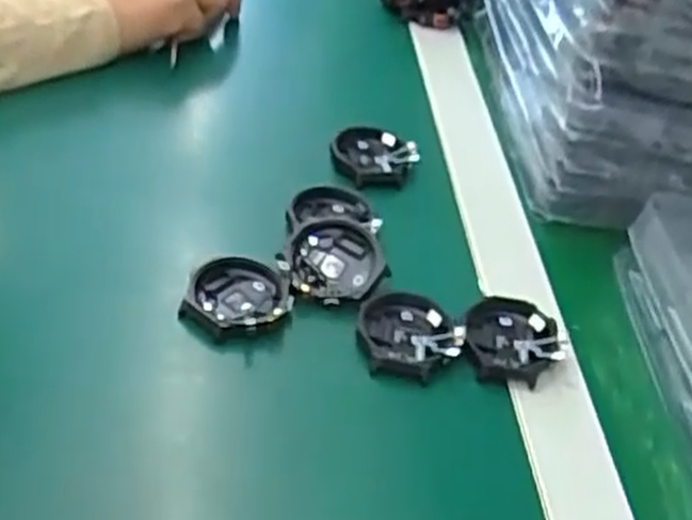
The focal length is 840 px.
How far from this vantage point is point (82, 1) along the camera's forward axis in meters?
0.56

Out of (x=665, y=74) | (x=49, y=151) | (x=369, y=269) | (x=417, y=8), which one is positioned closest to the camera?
(x=369, y=269)

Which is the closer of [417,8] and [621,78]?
[621,78]

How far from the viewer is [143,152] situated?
24.40 inches

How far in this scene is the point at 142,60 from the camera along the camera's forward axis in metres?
0.59

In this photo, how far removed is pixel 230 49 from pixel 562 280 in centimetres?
31.9

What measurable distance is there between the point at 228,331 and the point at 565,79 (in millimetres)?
266

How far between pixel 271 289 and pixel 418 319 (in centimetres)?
7.7

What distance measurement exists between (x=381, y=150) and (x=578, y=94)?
123 millimetres

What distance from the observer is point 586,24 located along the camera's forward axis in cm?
49.0

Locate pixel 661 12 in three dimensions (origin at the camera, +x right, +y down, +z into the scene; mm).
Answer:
(167, -128, 474)

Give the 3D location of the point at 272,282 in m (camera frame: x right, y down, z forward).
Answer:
(-0.038, 0.013, 0.427)

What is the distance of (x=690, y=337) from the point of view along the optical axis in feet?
1.37

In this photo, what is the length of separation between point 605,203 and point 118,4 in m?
0.36

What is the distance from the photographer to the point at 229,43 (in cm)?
67.7

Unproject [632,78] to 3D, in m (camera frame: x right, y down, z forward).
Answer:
(0.159, -0.098, 0.491)

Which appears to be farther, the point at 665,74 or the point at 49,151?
the point at 49,151

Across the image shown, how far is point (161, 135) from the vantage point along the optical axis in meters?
0.62

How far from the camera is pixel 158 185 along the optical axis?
2.148ft

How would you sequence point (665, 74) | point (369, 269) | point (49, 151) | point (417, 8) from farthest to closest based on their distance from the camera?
point (417, 8) > point (49, 151) > point (665, 74) > point (369, 269)

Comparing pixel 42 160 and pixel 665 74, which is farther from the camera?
pixel 42 160

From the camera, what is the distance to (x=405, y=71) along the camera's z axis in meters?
0.79

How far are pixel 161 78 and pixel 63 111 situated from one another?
0.238 ft
